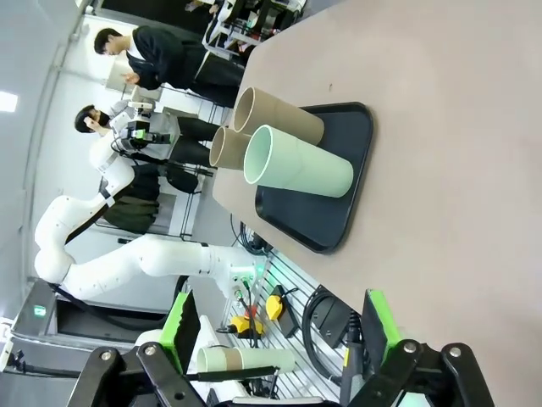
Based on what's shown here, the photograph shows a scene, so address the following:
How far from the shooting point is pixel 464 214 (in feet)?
1.004

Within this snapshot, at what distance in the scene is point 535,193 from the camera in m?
0.230

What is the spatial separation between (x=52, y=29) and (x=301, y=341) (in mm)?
3843

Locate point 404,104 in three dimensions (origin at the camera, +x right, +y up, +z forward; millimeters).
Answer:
(194, 158, 409)

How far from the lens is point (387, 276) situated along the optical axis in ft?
1.286

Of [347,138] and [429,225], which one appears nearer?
[429,225]

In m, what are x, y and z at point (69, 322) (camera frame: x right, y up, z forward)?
(-3.527, -1.908, 4.265)

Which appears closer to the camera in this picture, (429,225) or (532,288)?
(532,288)

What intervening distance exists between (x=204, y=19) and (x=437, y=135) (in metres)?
4.577

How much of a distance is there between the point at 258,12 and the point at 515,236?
299.4 cm

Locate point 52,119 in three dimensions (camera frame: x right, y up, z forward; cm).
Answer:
(-287.6, 120.8, 315.2)

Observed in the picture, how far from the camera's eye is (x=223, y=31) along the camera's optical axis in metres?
2.762

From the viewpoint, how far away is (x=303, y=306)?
0.768 metres

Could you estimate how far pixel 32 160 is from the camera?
302.4 centimetres

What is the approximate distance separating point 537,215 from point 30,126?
4123 millimetres

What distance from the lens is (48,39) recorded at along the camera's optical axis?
7.807 ft

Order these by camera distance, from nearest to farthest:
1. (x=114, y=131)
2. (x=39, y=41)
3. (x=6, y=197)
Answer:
(x=114, y=131) → (x=39, y=41) → (x=6, y=197)

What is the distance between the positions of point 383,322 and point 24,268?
15.836 ft

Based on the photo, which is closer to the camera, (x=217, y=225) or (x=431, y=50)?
(x=431, y=50)

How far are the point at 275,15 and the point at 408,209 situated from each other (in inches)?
117.42

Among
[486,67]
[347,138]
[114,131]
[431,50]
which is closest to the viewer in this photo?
[486,67]

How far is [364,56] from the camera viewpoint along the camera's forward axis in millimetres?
501

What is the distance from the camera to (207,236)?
395.9 centimetres
